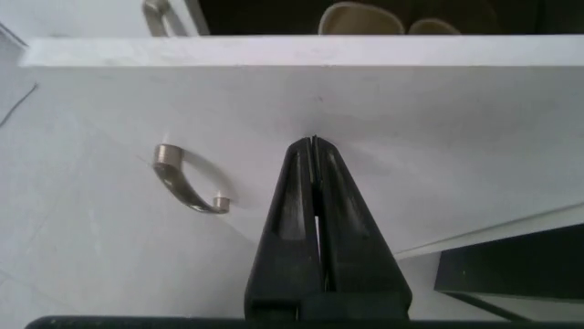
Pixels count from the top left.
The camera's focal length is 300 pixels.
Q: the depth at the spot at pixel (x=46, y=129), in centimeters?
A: 106 cm
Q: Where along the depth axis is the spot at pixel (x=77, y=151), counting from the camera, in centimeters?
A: 101 cm
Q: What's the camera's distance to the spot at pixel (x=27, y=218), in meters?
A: 0.92 m
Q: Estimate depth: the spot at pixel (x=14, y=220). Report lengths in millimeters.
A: 923 mm
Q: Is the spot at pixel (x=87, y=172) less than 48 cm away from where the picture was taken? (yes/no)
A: No
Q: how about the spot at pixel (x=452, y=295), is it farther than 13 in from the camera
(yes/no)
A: Yes
